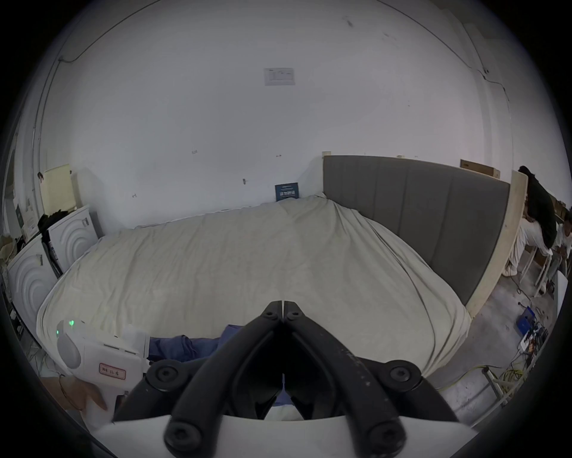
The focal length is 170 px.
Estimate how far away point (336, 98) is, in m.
1.02
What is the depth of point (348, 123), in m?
1.12
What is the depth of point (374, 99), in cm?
104.7
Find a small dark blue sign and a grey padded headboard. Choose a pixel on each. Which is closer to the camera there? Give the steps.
Small dark blue sign: pixel (289, 190), depth ≈ 125.6 cm
Grey padded headboard: pixel (426, 204), depth ≈ 36.2 cm
Comparison: 36.2 < 125.6
Closer to the camera: grey padded headboard
